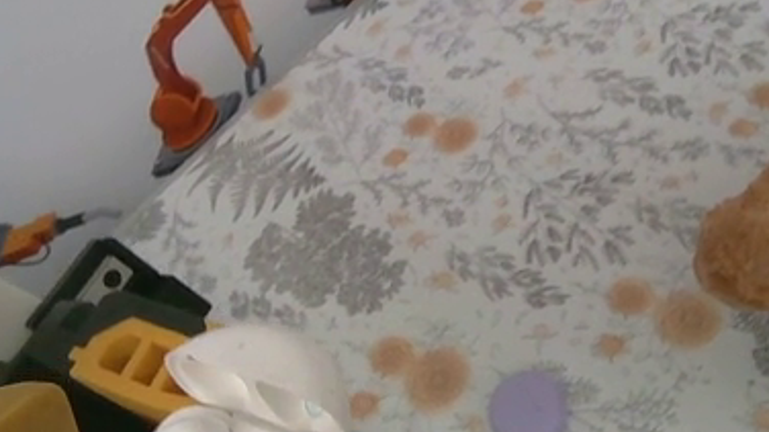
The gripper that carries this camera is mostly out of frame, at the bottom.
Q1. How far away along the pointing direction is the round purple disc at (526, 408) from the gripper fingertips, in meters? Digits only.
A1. 0.303

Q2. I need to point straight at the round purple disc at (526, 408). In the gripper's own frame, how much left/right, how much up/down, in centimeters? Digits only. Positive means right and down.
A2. [2.8, 30.4]

